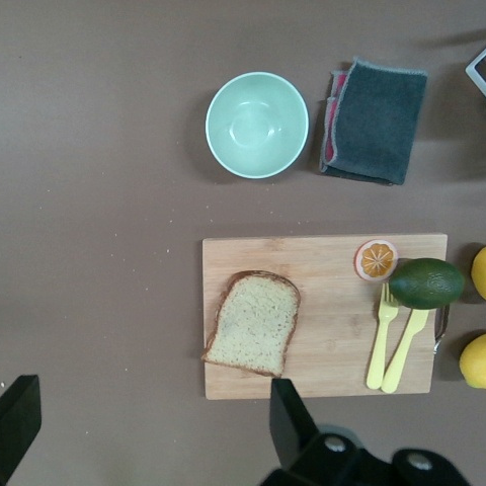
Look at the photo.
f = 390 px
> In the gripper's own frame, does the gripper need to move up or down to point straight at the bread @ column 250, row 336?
You'd move down.
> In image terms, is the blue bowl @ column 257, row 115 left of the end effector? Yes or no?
no
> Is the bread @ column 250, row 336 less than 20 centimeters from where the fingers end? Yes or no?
no
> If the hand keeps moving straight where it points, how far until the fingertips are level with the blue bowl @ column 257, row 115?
I'd say 34.7 centimeters.
